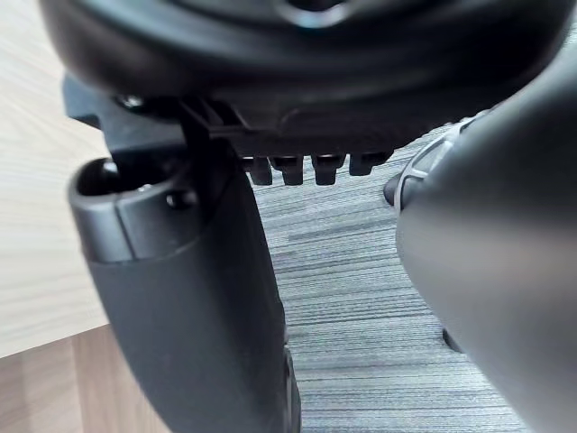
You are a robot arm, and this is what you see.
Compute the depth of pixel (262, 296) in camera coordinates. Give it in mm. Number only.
74
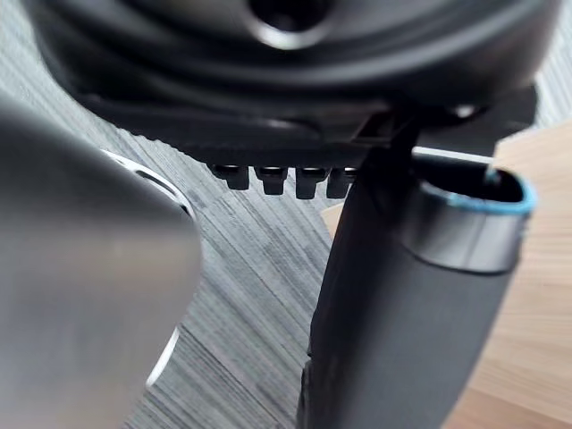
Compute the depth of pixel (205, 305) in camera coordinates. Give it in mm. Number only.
567
